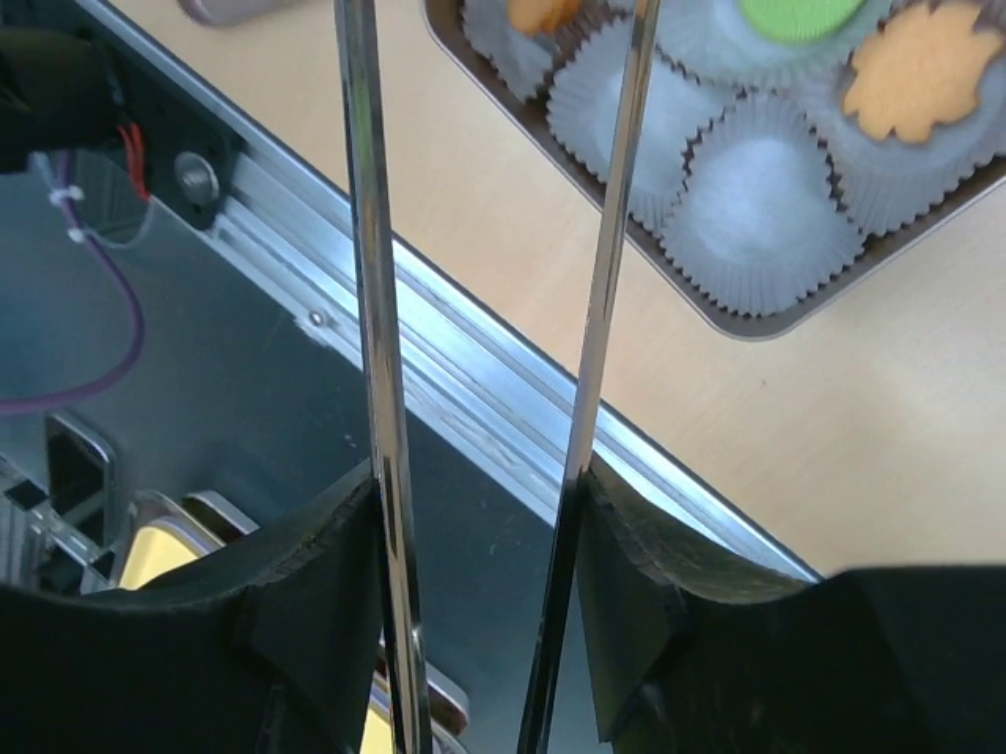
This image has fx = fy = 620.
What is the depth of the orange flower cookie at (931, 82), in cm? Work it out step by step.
Real size ≈ 3.9 cm
Endpoints: (885, 29), (962, 117)
Apparent size = sqrt((962 - 885)^2 + (117 - 29)^2) = 117 px
Distance from the camera = focal length * real size / apparent size = 620 * 3.9 / 117 = 20.7 cm
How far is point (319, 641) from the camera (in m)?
0.085
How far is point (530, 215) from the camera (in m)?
0.298
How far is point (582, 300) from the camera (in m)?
0.307
